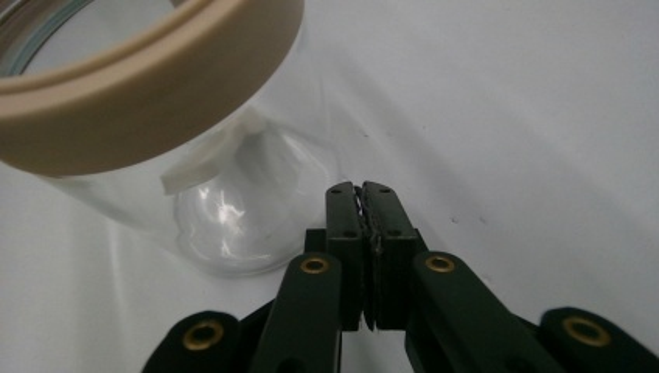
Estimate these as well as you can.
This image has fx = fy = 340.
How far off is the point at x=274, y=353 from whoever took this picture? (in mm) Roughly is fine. 48 millimetres
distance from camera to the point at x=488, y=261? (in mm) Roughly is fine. 121 millimetres
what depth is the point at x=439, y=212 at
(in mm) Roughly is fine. 133 millimetres
